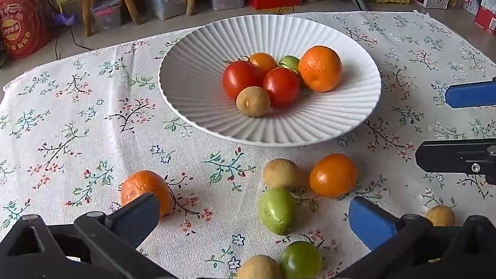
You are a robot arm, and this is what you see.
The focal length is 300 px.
If this photo were printed across a two-page spread, which page would the orange tomato seen at 334,175 be on, right or left?
a: left
b: right
=> b: right
Which side edge of the image, right or left, would the orange tomato seen at 334,175 reach first if pushed sideways along the shortest route out?
a: left
b: right
=> b: right
